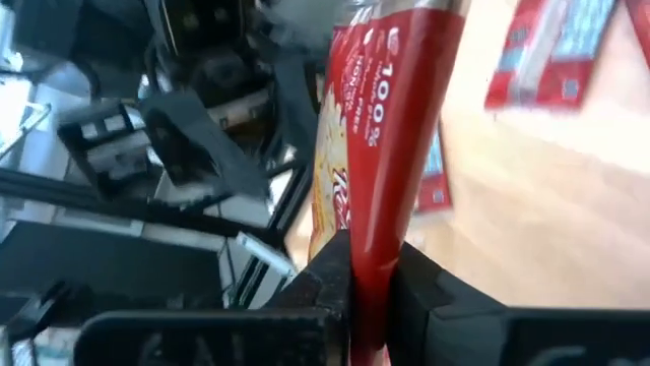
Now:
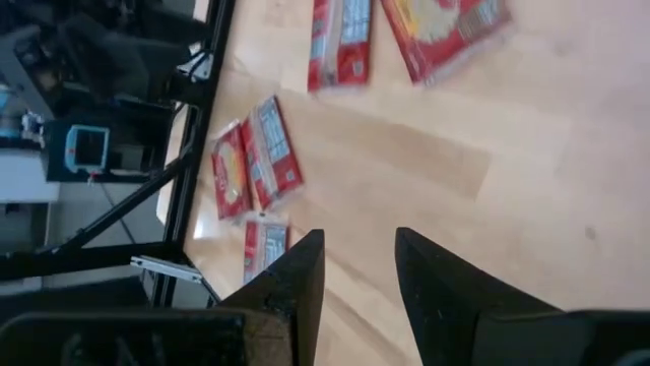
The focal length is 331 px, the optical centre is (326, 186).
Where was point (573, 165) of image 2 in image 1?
out of view
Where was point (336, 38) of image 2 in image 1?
[545, 50]
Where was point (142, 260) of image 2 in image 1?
[247, 237]
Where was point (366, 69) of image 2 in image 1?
[582, 91]
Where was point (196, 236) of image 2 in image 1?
[300, 233]
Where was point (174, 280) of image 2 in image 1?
[267, 266]
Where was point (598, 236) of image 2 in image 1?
out of view
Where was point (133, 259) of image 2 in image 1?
[240, 234]
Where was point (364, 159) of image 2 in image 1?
[550, 198]
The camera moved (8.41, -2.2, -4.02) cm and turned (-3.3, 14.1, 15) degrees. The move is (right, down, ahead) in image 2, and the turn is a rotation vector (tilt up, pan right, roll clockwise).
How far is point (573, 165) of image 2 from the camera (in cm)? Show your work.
In image 1: out of view, so can't triangulate
Depth: about 26.3 cm
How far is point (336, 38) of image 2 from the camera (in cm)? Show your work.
In image 1: (545, 50)
Lens distortion: small
Corrected for the turn = (545, 50) rotated by (3.3, -14.1, -15) degrees = (408, 5)
Shift in x = 408 - 336 = 72 px
Pixels from centre = 408 - 326 = 82 px
Depth = (focal length * move right - pixels from centre * move ahead) / shift = (331 * 8.41 - 82 * (-4.02)) / 72 = (2783.71 - (-329.64)) / 72 = 3113.35 / 72 = 43.2 cm
